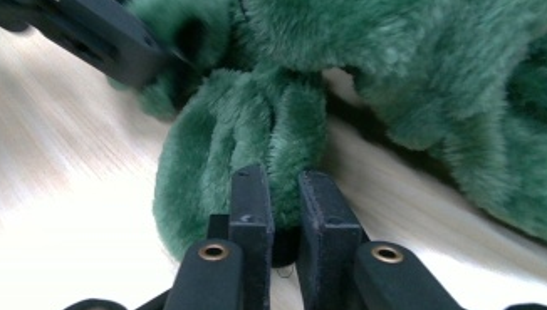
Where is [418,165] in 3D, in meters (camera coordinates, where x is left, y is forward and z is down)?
(-0.054, 0.141, 0.004)

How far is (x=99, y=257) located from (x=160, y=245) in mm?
24

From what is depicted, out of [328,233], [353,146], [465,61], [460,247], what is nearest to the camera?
[328,233]

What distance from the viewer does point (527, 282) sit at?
0.381 ft

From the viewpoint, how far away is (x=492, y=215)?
125 millimetres

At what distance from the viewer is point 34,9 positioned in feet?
0.342

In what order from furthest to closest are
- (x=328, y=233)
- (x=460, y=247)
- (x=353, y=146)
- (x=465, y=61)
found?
1. (x=353, y=146)
2. (x=460, y=247)
3. (x=465, y=61)
4. (x=328, y=233)

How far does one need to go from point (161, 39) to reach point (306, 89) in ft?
0.189

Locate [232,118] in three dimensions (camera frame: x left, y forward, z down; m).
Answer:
(0.013, 0.110, -0.011)

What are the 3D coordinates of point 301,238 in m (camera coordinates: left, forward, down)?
(-0.006, 0.086, 0.020)

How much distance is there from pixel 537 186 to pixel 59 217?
17.1 cm

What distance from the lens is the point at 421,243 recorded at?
125mm

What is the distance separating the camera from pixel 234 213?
71mm

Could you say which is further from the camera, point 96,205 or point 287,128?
point 96,205

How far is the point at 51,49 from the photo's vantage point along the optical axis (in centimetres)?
20.3

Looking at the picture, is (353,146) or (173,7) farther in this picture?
(353,146)

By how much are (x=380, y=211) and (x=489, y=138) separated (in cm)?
4.1

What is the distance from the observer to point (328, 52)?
4.15 inches

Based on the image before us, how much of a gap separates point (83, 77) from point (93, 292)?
0.381 ft

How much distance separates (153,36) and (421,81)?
0.088m

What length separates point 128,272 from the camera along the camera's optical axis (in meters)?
0.127

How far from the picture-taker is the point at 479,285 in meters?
0.117
